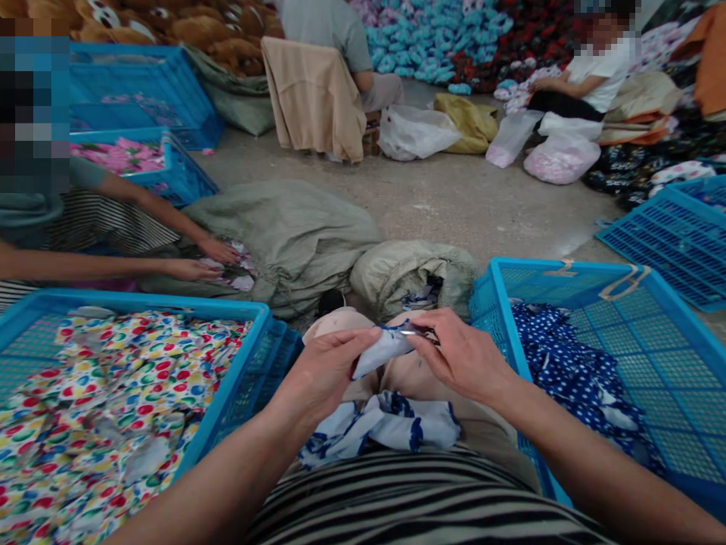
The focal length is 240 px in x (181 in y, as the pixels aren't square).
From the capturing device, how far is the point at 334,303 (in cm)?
96.8

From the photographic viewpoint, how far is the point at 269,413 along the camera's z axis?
0.20 meters

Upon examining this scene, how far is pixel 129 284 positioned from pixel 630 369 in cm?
178.5

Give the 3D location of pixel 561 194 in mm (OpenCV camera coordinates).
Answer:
(1415, -737, 1491)

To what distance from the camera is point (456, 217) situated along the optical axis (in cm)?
132.2

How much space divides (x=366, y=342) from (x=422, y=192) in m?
1.49

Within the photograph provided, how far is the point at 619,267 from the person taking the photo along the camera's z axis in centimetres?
57.2

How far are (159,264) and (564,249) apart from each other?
174.4 centimetres

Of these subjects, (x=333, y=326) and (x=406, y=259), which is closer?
(x=333, y=326)

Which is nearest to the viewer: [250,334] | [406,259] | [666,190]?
[250,334]

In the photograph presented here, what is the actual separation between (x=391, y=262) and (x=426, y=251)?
0.13 m

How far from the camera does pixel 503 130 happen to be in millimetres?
1566

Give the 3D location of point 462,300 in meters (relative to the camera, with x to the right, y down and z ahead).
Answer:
(0.327, 0.122, 0.723)

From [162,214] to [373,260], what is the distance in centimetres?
69.9

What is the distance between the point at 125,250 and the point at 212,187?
521 millimetres

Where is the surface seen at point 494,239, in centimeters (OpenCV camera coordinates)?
(72.0, -24.3, 119.0)

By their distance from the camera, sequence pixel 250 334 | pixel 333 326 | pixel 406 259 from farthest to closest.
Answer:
pixel 406 259 → pixel 250 334 → pixel 333 326

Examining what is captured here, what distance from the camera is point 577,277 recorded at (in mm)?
655

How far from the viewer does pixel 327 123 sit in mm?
1341

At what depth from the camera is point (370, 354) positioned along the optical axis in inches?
10.26

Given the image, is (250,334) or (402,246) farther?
(402,246)

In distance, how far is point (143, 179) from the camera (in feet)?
2.88
